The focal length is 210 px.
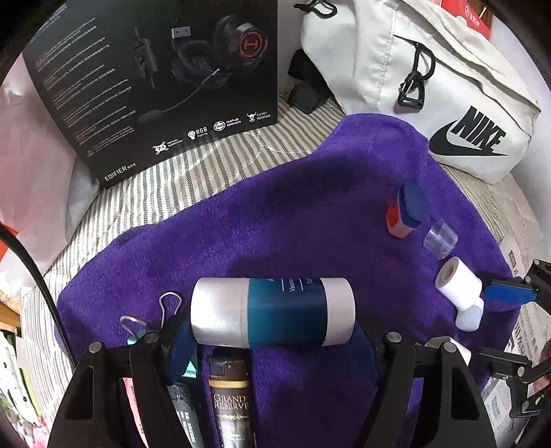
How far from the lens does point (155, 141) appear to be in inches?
6.53

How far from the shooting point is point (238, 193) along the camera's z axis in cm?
12.4

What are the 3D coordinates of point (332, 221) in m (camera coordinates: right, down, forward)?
(0.043, -0.012, 0.147)

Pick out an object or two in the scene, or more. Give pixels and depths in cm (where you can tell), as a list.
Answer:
- white Nike bag (434,86)
- brown Grand Reserve tube (229,396): 9.3 cm
- purple towel (275,221): 14.3 cm
- binder clip (133,339)
- silver-and-teal Vaseline tube (272,312): 8.7 cm
- black headset box (162,79): 11.7 cm

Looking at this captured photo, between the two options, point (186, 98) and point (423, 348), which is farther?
point (186, 98)

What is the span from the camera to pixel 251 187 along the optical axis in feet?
0.414

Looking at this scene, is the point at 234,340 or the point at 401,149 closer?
the point at 234,340

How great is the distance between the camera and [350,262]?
0.135 meters

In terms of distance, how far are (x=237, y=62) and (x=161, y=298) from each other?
0.642 ft

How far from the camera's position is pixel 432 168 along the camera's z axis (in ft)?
0.461

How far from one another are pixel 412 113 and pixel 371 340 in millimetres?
193

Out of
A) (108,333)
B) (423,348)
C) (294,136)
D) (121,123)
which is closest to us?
(423,348)

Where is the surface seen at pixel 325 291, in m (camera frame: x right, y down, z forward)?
(0.025, 0.024, 0.093)

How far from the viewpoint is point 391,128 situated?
0.485 ft

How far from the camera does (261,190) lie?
5.05 inches

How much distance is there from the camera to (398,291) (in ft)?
0.410

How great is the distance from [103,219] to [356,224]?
9.22 inches

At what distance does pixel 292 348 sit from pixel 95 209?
234 millimetres
